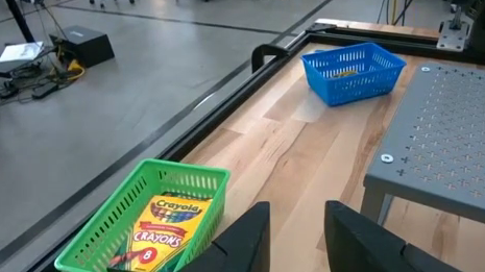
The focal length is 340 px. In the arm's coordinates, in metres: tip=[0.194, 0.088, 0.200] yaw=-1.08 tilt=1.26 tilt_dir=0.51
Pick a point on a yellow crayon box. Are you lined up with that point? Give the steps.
Yellow crayon box: pixel (156, 237)
Where the gripper would land if lowered straight down: below the picture
Gap right in the picture ≈ -0.135 m
Gap up in the picture ≈ 0.141 m
Picture right, in the arm's axes = (cos(yaw), sin(yaw)) = (cos(-1.08), sin(-1.08)) = (0.471, -0.882)
Picture up, in the arm's axes = (-sin(yaw), cos(yaw)) = (0.882, 0.471)
Move = gap right × picture right + gap up × picture up = -0.135 × (0.471, -0.882) + 0.141 × (0.882, 0.471) = (0.061, 0.185) m
Goal = tip + move = (0.194, 0.088) + (0.061, 0.185) = (0.255, 0.273) m
Length of the move = √(0.061² + 0.185²) = 0.195 m
Lined up (within 0.02 m)? 0.195 ≥ 0.02, so no
